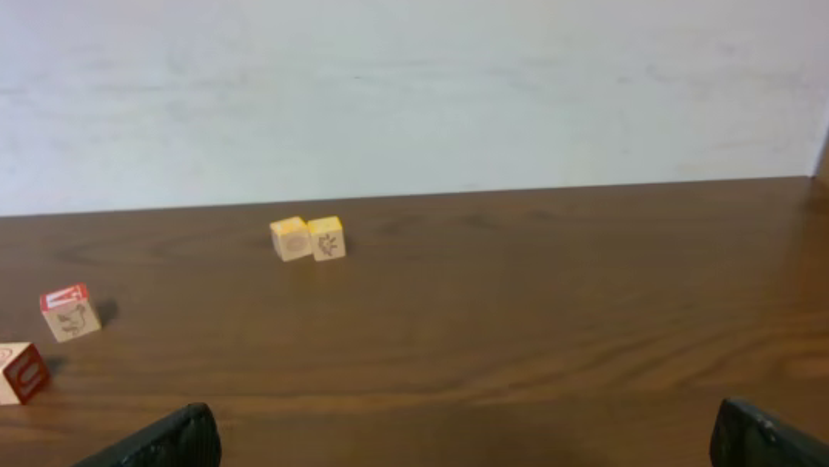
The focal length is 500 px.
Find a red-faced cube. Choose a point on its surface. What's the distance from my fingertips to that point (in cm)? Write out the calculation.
Where the fingertips would meet: at (453, 445), depth ≈ 9.5 cm
Red-faced cube: at (68, 312), depth ≈ 36.9 cm
Ahead = object depth - fingertip depth = 36.9 - 9.5 = 27.4 cm
Right of the fingertips ≈ -28.7 cm
Down from the fingertips ≈ 0.3 cm
Straight-line distance = √(ahead² + right² + down²) = √(27.4² + (-28.7)² + 0.3²) = 39.7 cm
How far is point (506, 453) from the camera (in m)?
0.29
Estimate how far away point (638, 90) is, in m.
0.55
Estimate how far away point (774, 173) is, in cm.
61.6
